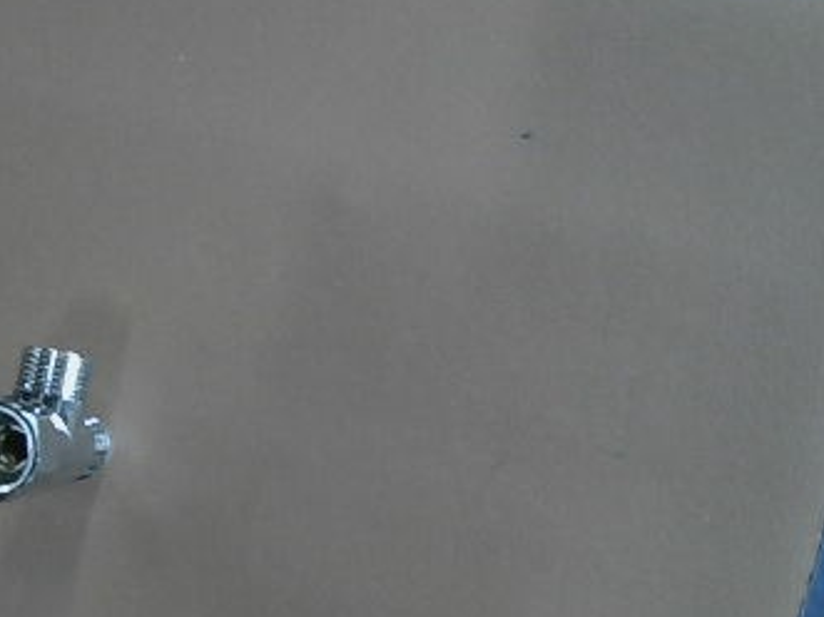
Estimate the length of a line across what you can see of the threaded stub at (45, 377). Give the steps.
Actual size ≈ 1.9 cm
Edge pixels: (17, 374), (89, 384)
Size in pixels = sqrt((89 - 17)^2 + (384 - 374)^2) = 73 px
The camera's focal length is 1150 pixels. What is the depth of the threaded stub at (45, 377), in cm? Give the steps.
Distance from the camera = focal length * actual size / size in pixels = 1150 * 1.9 / 73 = 29.9 cm
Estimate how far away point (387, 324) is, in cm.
32.3
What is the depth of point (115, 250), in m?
0.337
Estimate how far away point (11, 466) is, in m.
0.298
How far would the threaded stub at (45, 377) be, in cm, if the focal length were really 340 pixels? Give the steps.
Distance from the camera = focal length * actual size / size in pixels = 340 * 1.9 / 73 = 8.8 cm
